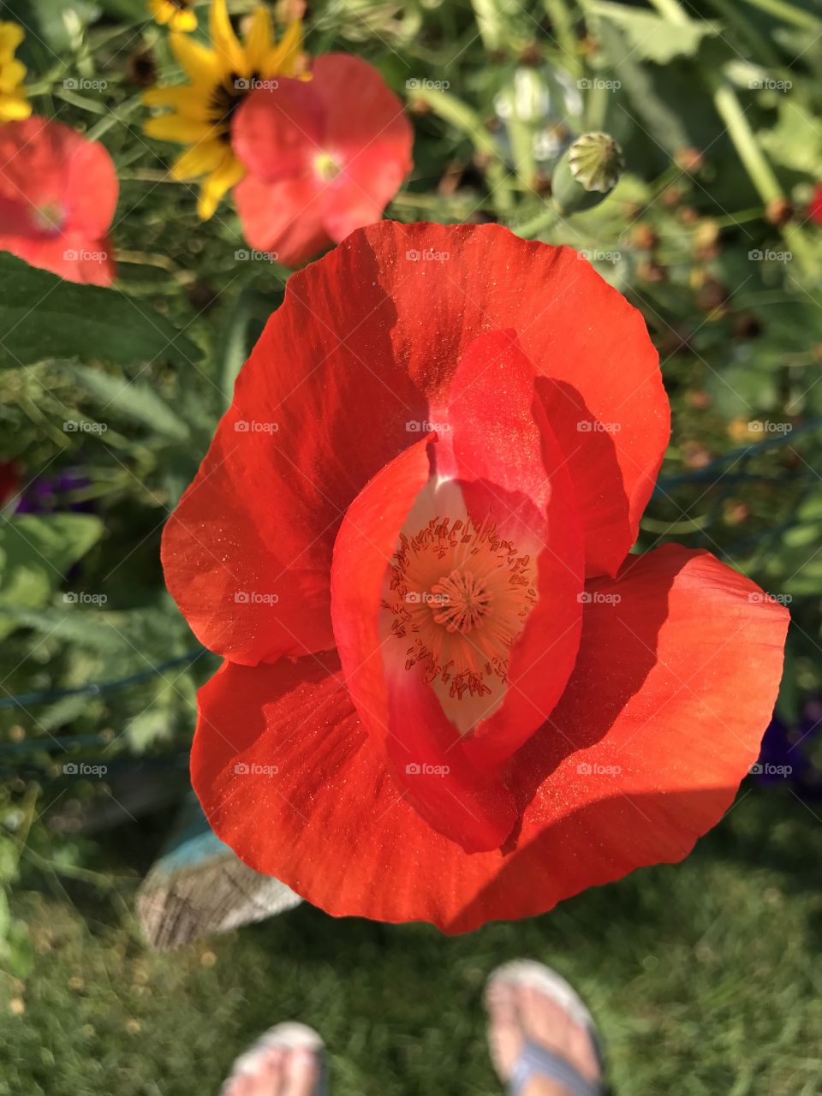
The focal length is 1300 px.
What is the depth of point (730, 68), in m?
0.257
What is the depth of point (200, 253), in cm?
27.1
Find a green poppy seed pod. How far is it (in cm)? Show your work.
Location: (586, 172)
Edges: (559, 211), (613, 138)
Span in pixels = sqrt((613 - 559)^2 + (211 - 138)^2) = 91 px
True span ≈ 1.3 cm
Depth = focal length * true span / span in pixels = 1300 * 1.3 / 91 = 18.6 cm
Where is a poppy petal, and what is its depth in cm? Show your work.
Location: (560, 783)
Edges: (218, 836), (775, 686)
Span in pixels = sqrt((775 - 218)^2 + (836 - 686)^2) = 577 px
True span ≈ 6.8 cm
Depth = focal length * true span / span in pixels = 1300 * 6.8 / 577 = 15.3 cm
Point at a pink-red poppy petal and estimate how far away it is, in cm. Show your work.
Location: (391, 395)
Edges: (163, 552), (610, 289)
Span in pixels = sqrt((610 - 163)^2 + (552 - 289)^2) = 519 px
True span ≈ 6.1 cm
Depth = focal length * true span / span in pixels = 1300 * 6.1 / 519 = 15.3 cm
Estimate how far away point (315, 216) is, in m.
0.205
